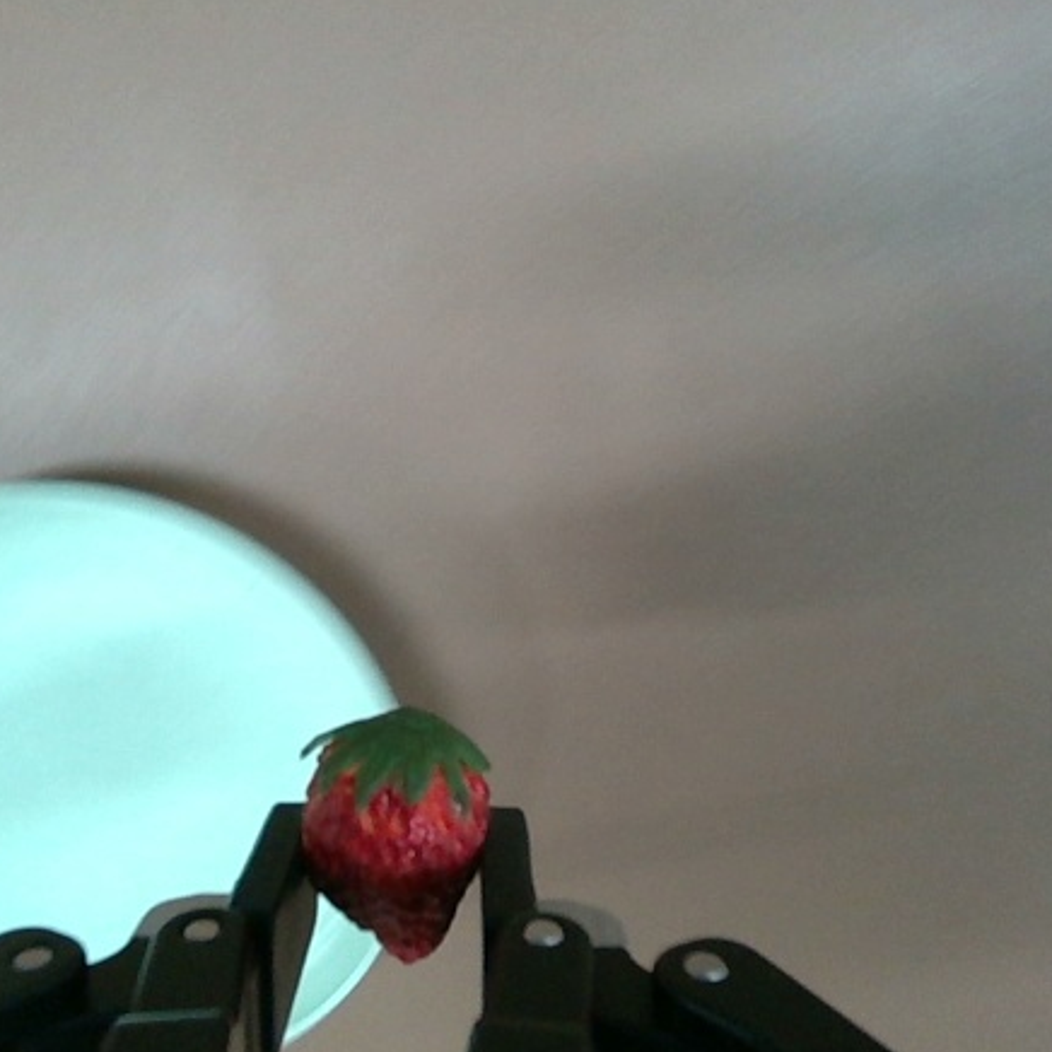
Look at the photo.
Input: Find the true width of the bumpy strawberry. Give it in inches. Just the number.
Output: 1.1
